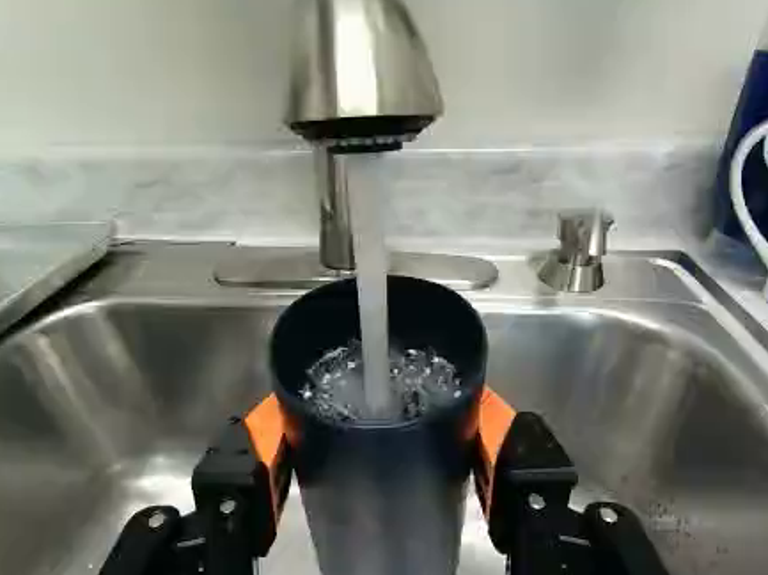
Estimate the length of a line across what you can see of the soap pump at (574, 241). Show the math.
True size ≈ 6.6 cm
Edges: (567, 291), (579, 210)
Size in pixels = √((579 − 567)² + (291 − 210)²) = 82 px
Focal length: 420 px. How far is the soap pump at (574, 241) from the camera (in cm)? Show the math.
Distance from the camera = focal length × true size ÷ size in pixels = 420 × 6.6 ÷ 82 = 33.8 cm
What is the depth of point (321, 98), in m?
0.122
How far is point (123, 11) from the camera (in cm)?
37.7
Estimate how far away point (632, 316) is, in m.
0.322
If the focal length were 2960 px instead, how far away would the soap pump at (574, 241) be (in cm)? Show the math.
Distance from the camera = focal length × true size ÷ size in pixels = 2960 × 6.6 ÷ 82 = 238.2 cm
